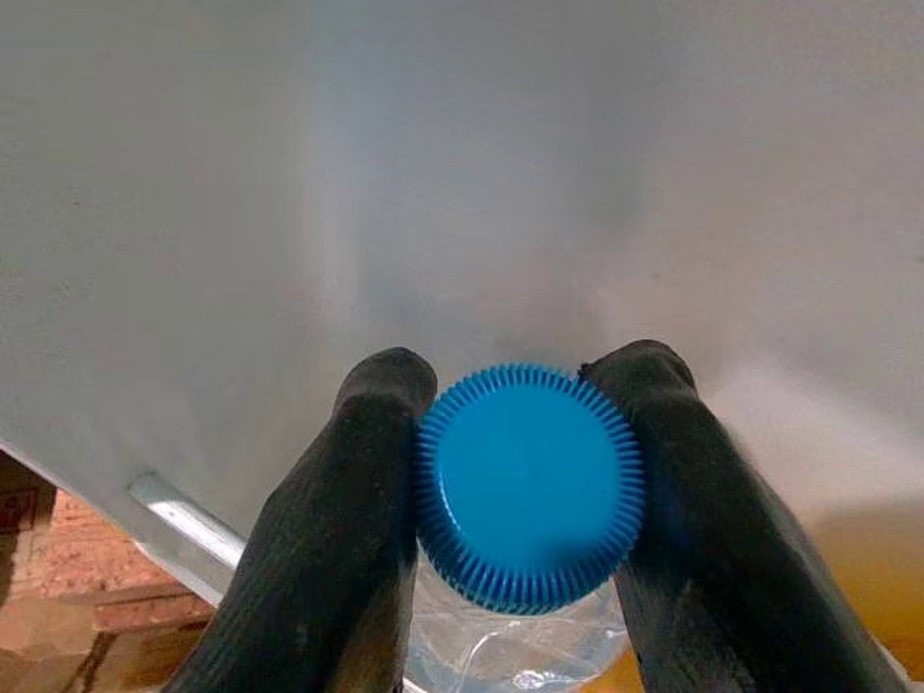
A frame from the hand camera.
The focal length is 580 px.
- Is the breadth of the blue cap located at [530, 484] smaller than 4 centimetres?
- Yes.
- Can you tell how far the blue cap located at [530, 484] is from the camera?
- 6.8 centimetres.
